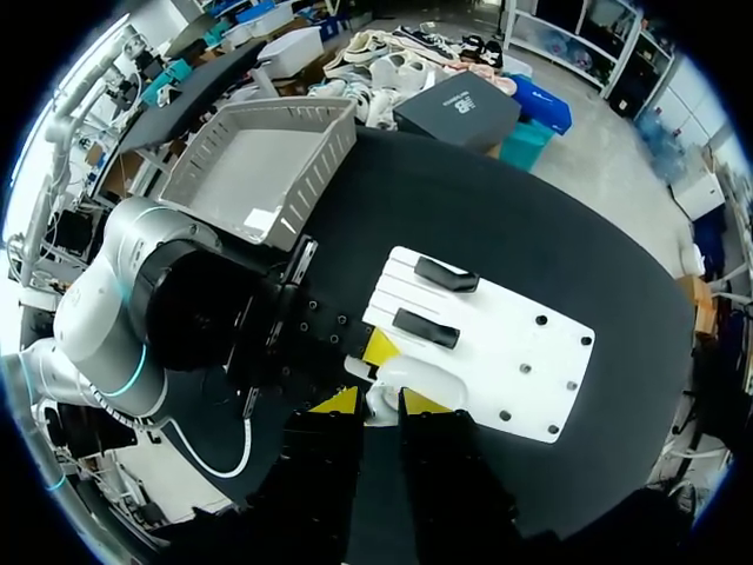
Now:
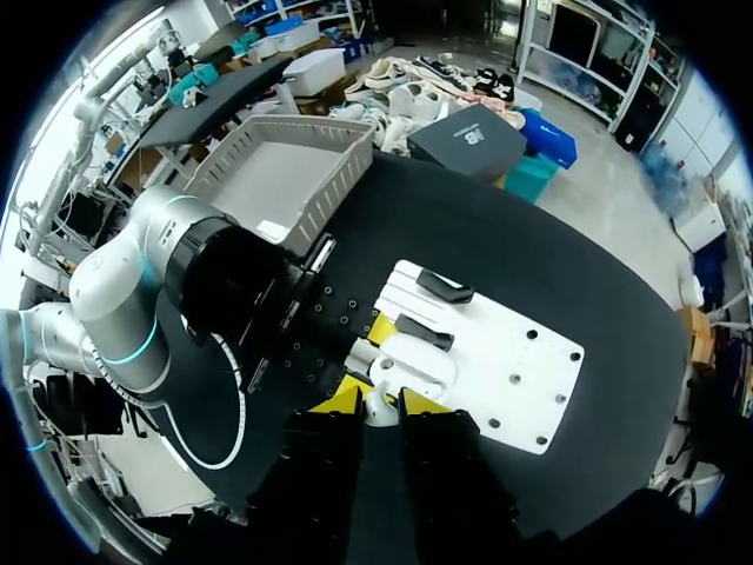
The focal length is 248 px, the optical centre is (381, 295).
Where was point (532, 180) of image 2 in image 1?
[526, 147]
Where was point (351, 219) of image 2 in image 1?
[338, 205]
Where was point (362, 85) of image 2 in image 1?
[342, 60]
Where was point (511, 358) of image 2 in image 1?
[520, 347]
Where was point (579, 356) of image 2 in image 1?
[590, 340]
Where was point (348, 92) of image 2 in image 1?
[328, 69]
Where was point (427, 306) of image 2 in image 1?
[428, 296]
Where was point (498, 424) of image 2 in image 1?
[508, 416]
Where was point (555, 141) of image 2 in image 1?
[549, 107]
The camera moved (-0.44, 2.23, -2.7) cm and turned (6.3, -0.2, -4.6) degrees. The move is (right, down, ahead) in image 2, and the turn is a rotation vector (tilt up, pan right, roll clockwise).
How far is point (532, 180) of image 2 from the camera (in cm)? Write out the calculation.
Same point in image 1: (526, 147)
Lens distortion: too large to triangulate
Depth ≈ 91.0 cm
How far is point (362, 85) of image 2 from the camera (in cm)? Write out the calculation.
Same point in image 1: (342, 60)
Lens distortion: too large to triangulate
Depth ≈ 75.9 cm
